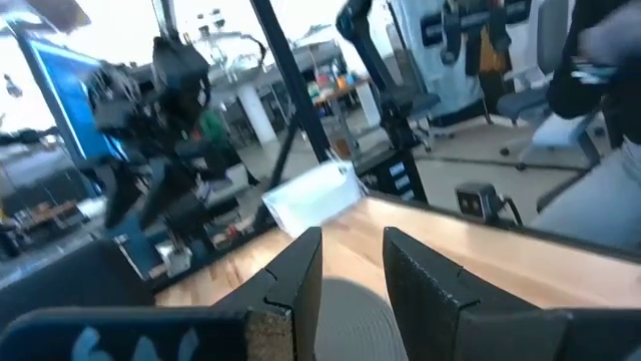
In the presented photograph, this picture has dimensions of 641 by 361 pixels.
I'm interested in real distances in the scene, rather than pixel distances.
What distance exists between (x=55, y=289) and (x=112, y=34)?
3815 millimetres

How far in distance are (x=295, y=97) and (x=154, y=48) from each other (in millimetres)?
394

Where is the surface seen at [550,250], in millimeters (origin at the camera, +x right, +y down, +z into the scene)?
(245, 72, 347)

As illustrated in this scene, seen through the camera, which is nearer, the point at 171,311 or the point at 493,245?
the point at 171,311

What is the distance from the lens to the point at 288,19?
397.0 cm

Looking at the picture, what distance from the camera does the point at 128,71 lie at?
1.425 feet

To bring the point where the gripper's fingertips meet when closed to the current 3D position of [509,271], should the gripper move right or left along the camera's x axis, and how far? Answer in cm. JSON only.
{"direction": "right", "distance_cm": 18.8}

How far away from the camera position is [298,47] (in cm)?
409.4

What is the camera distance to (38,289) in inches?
18.59

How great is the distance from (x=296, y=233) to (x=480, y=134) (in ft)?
10.79

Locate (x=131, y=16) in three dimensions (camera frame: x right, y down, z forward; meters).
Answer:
(-2.023, -1.763, 3.387)

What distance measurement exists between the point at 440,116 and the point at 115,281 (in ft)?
12.09

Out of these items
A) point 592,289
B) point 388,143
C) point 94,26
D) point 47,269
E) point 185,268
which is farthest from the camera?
point 94,26

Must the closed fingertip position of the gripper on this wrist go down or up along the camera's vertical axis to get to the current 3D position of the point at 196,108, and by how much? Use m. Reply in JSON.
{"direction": "up", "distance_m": 0.122}

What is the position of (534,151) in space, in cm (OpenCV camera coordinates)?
(165.0, -25.0, 252.0)

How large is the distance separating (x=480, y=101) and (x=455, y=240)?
3634mm

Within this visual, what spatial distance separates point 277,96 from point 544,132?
3.88 m

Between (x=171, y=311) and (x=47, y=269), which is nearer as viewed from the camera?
(x=171, y=311)

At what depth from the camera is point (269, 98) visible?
4349 millimetres

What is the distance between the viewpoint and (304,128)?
0.79 m

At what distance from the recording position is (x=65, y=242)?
3.159 feet

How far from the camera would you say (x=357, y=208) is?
0.69 m

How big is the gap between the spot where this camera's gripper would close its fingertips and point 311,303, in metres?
0.03

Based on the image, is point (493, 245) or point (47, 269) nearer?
point (493, 245)

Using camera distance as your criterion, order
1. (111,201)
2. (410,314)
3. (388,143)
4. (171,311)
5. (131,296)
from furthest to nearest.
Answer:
(388,143) > (131,296) > (111,201) > (410,314) > (171,311)

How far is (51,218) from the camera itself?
359.2 cm

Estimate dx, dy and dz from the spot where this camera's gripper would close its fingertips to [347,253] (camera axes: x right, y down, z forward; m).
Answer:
(0.028, 0.093, 0.416)
